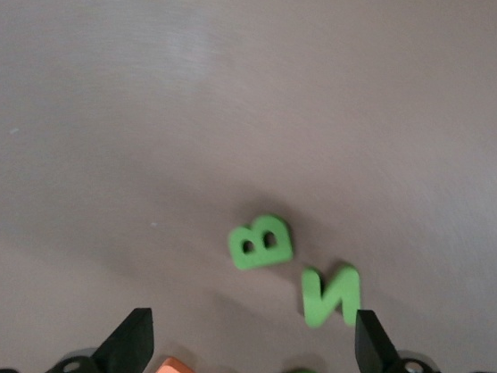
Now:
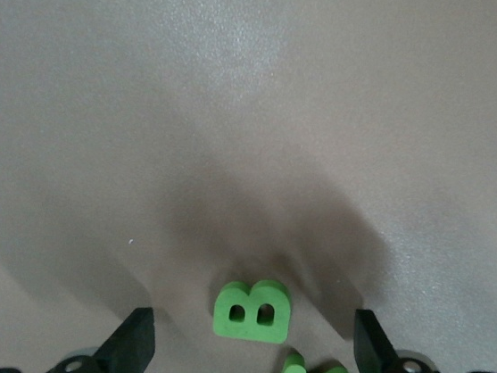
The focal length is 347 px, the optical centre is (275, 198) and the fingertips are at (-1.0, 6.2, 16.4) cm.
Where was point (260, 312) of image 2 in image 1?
[264, 239]
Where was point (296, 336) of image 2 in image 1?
[302, 251]
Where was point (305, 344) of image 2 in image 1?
[312, 255]
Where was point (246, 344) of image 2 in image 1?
[264, 270]
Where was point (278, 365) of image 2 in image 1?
[297, 280]
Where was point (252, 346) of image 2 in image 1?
[269, 270]
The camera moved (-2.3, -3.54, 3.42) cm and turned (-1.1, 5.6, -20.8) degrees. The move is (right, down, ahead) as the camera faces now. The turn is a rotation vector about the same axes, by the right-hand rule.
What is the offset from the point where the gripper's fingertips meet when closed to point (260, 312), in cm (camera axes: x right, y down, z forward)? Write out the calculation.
Same point in image 1: (264, 239)
Lens distortion: small
With the camera's turn undone = (264, 239) rotated by (1.1, -5.6, 20.8) degrees = (218, 220)
Parallax in y = 220 - 312 = -92 px
Pixels from centre = 220 - 198 = 22 px
Depth = (focal length * move down - pixels from centre * move ahead) / parallax = (347 * (-3.54) - 22 * 3.42) / (-92) = (-1228.38 - 75.24) / (-92) = -1303.62 / (-92) = 14.2 cm
Right of the camera = (x - centre x) * depth / focal length = (260 - 275) * 14.2 / 347 = -0.6 cm
Down from the camera = (y - centre y) * depth / focal length = (312 - 198) * 14.2 / 347 = 4.7 cm
Offset = (right, down, depth) - fingertips = (-0.6, 4.7, 14.2) - (-1.0, 6.2, 16.4) = (0.4, -1.5, -2.2) cm
Between the fingers? maybe
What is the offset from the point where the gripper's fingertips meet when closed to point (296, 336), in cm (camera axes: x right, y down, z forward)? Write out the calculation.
Same point in image 1: (302, 251)
Lens distortion: small
With the camera's turn undone = (302, 251) rotated by (1.1, -5.6, 20.8) degrees = (249, 244)
Parallax in y = 244 - 336 = -92 px
Pixels from centre = 244 - 198 = 46 px
Depth = (focal length * move down - pixels from centre * move ahead) / parallax = (347 * (-3.54) - 46 * 3.42) / (-92) = (-1228.38 - 157.32) / (-92) = -1385.7 / (-92) = 15.1 cm
Right of the camera = (x - centre x) * depth / focal length = (296 - 275) * 15.1 / 347 = 0.9 cm
Down from the camera = (y - centre y) * depth / focal length = (336 - 198) * 15.1 / 347 = 6.0 cm
Offset = (right, down, depth) - fingertips = (0.9, 6.0, 15.1) - (-1.0, 6.2, 16.4) = (1.9, -0.2, -1.3) cm
Between the fingers? yes
